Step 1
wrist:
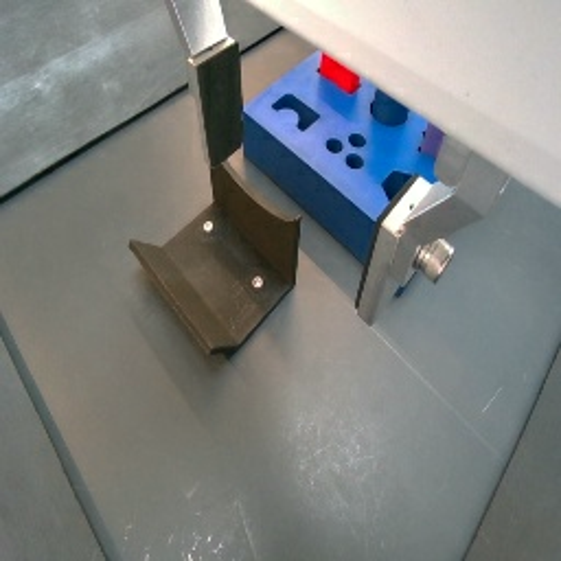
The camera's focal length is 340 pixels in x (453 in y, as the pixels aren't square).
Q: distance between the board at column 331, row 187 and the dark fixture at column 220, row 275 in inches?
5.0 in

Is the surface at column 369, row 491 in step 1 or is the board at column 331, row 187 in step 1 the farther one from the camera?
The board at column 331, row 187 in step 1

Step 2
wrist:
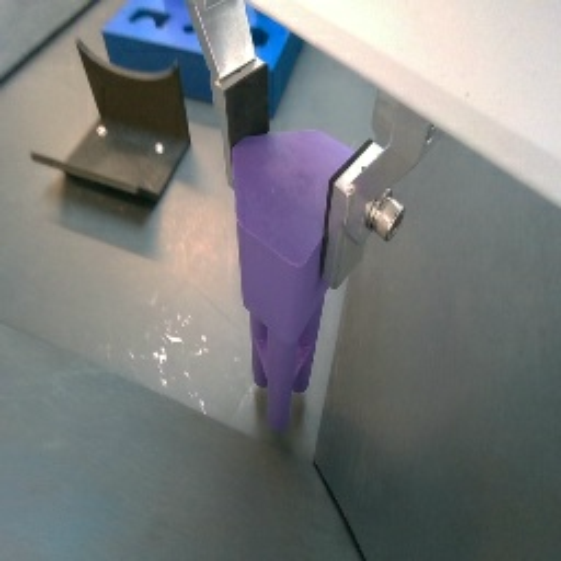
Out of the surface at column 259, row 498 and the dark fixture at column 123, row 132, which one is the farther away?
The dark fixture at column 123, row 132

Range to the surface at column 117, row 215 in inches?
13.8 in

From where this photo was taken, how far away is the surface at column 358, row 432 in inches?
8.5 in

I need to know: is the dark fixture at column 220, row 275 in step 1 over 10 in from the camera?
Yes

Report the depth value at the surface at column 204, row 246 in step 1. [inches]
13.9 in

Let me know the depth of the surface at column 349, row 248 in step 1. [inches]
14.1 in

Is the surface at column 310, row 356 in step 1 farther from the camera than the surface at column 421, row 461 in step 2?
Yes

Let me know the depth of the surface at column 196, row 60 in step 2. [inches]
16.1 in

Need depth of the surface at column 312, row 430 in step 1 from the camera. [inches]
11.1 in

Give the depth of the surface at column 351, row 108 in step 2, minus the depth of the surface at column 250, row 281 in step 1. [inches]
4.0 in

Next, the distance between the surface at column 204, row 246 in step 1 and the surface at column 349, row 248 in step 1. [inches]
5.9 in

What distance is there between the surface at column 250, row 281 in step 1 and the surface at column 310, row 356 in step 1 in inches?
3.1 in

